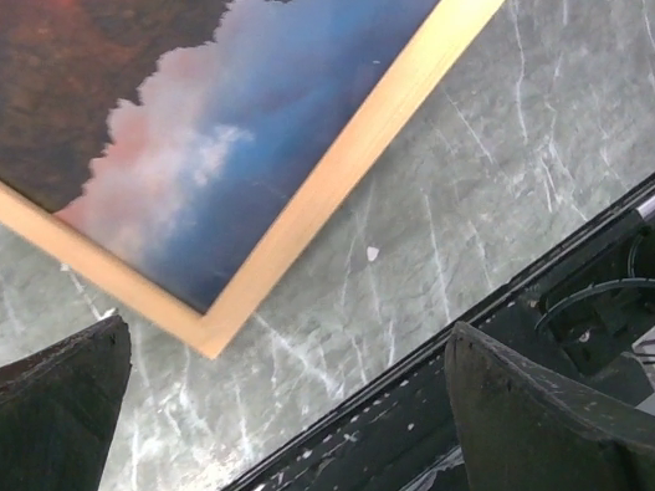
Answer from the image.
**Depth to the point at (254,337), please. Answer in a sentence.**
Relative to the camera, the point at (254,337) sits at a depth of 34.7 cm.

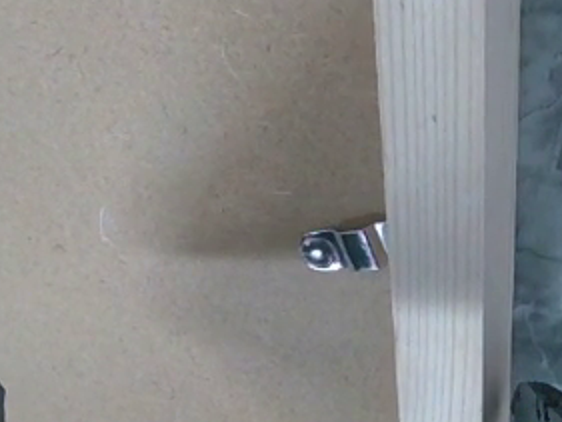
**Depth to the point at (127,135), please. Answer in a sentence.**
Relative to the camera, the point at (127,135) sits at a depth of 16.7 cm.

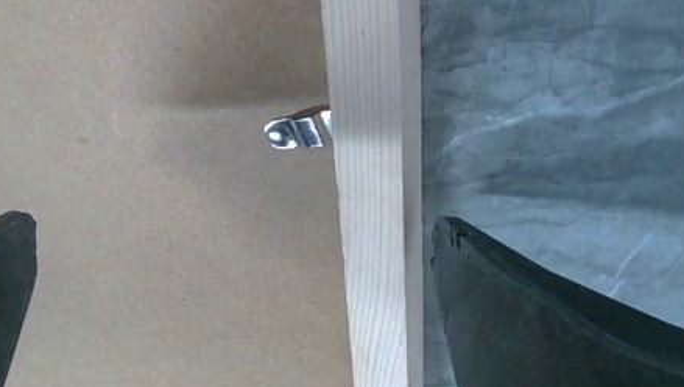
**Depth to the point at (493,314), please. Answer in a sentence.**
Relative to the camera, the point at (493,314) sits at a depth of 11.7 cm.

